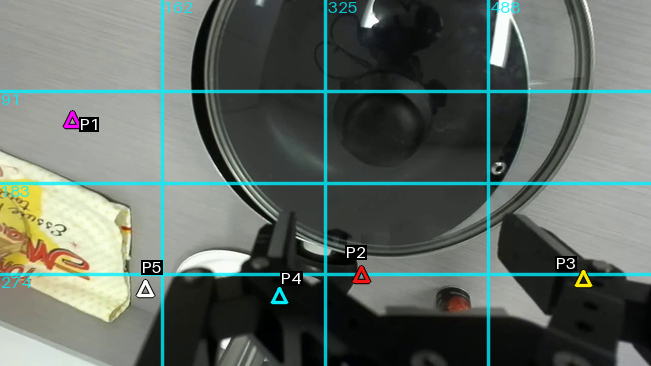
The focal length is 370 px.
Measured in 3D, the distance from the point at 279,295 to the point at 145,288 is 586mm.
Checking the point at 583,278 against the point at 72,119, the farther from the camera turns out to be the point at 72,119.
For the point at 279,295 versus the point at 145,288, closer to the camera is the point at 279,295.
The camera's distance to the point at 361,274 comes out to 493mm.
